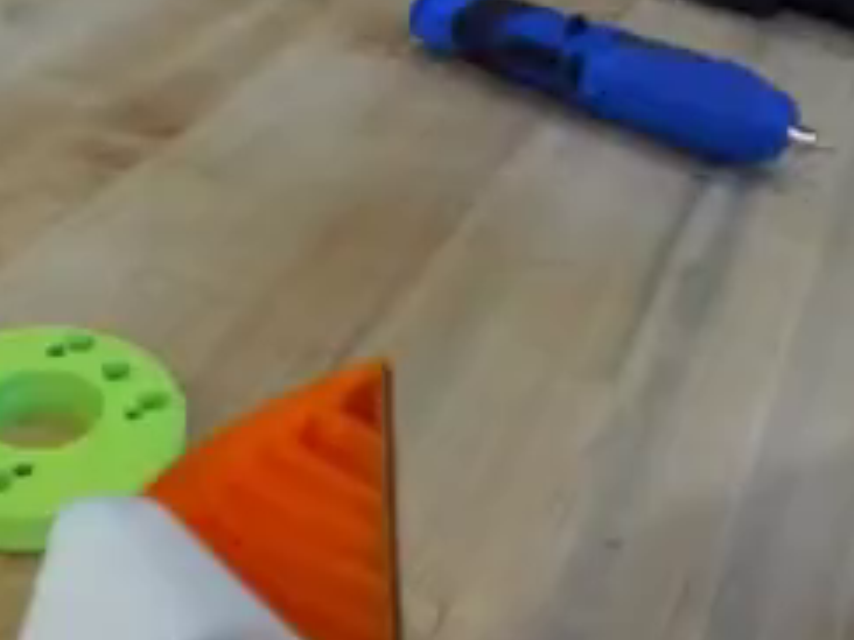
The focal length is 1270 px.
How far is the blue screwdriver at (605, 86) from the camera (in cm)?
61.5
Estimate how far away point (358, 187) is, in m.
0.56
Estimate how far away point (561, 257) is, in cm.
53.7
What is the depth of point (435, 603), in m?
0.38
